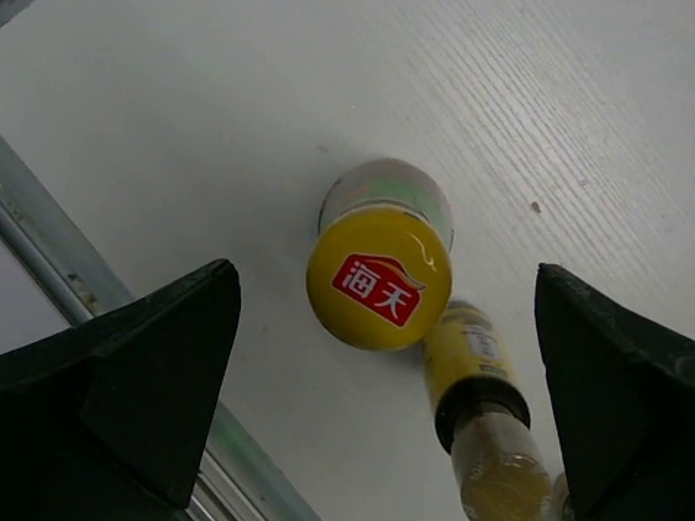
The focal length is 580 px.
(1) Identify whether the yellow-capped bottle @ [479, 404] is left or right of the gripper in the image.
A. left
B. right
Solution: B.
